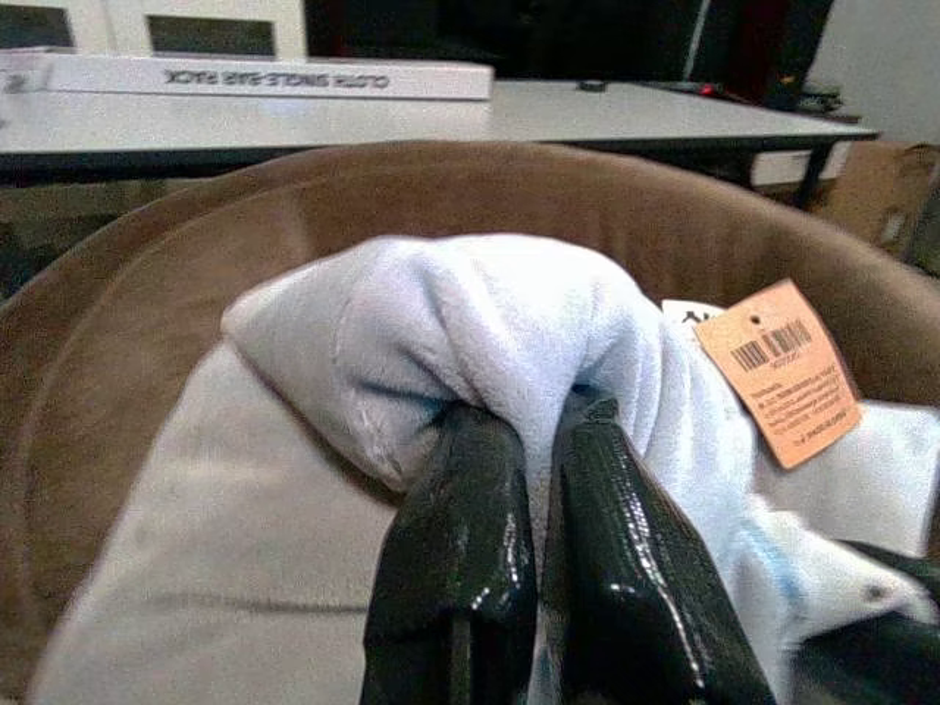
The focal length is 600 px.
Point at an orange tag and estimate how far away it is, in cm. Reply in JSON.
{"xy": [771, 345], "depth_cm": 17.5}
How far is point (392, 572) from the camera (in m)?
0.066
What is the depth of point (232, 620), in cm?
11.0
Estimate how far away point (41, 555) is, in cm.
38.7
